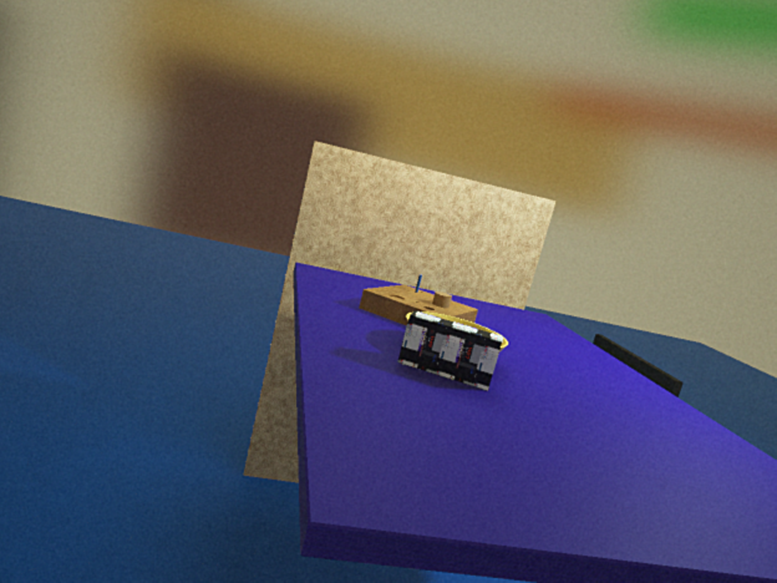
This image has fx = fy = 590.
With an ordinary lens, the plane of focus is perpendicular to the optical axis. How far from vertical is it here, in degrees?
11

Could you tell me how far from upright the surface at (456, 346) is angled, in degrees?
0

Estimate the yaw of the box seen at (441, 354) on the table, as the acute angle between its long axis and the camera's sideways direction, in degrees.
14

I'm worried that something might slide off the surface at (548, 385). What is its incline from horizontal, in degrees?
0

